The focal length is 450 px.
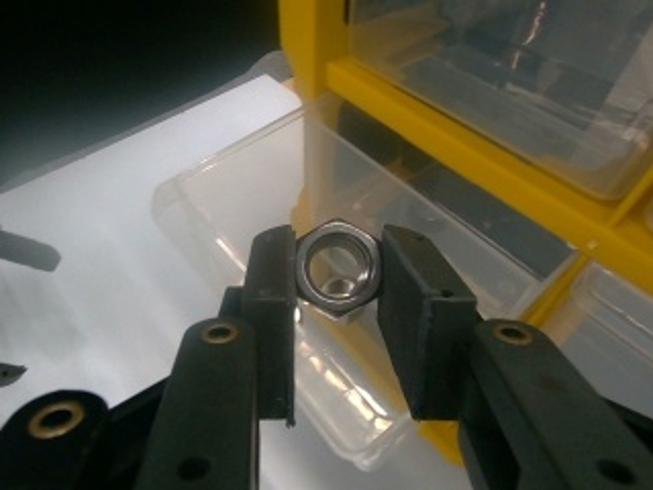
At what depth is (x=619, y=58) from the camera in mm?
114

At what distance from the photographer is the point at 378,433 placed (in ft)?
0.37

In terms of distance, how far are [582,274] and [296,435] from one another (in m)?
0.22

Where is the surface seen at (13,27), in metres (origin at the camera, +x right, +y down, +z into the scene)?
(-0.286, -0.199, 0.383)

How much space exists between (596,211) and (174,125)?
1.506ft

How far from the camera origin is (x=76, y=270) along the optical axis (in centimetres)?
37.2

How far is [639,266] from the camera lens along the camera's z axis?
12.8 centimetres

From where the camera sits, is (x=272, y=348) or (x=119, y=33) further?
(x=119, y=33)

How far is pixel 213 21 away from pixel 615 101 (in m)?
0.49

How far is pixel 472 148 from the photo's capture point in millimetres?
154

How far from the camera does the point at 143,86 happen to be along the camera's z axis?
0.50 m

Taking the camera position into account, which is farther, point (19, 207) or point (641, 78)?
point (19, 207)

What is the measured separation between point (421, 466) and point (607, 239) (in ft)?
0.70

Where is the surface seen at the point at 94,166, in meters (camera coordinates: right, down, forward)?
(-0.245, -0.083, 0.453)

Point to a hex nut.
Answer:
(335, 258)

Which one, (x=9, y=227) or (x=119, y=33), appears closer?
(x=9, y=227)

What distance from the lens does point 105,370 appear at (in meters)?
0.32

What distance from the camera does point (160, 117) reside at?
52.8 centimetres
